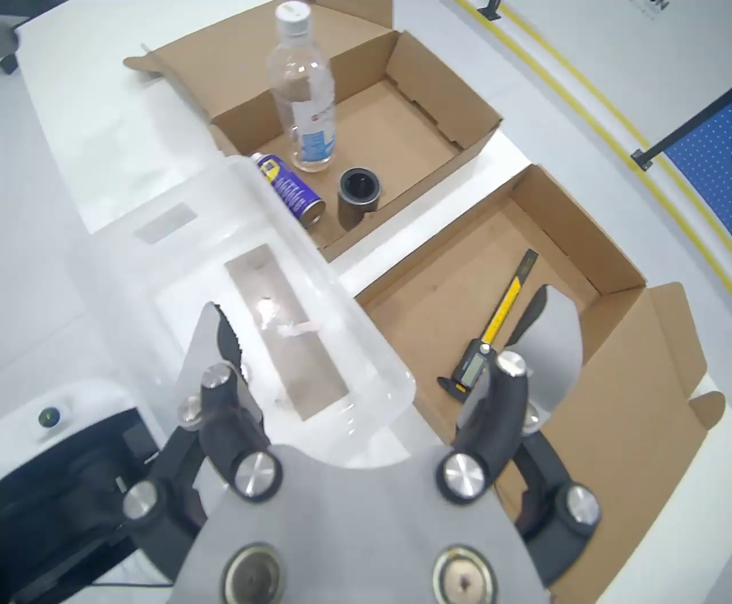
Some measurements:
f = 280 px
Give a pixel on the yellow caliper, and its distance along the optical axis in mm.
(504, 312), 355 millimeters

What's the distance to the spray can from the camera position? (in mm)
Its depth is about 327 millimeters.

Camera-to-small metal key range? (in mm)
This image doesn't seem to have a small metal key in it.

